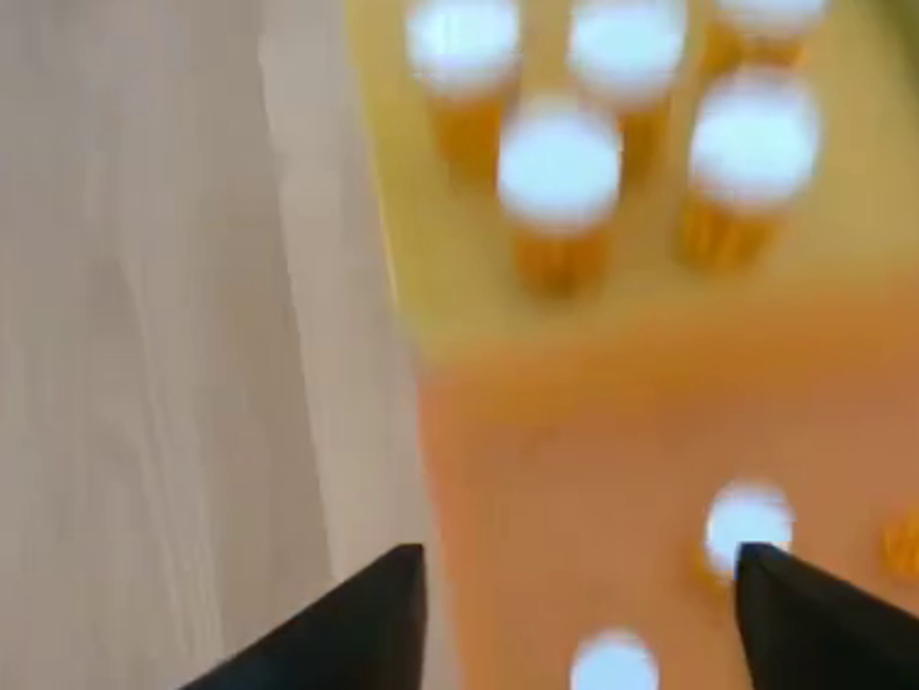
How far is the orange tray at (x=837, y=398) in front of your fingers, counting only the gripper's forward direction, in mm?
200
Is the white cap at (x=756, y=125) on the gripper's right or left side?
right
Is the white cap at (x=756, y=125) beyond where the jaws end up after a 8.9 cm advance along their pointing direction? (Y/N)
Y
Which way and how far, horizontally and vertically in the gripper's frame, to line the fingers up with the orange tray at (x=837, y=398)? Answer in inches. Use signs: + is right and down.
4.8, 1.5
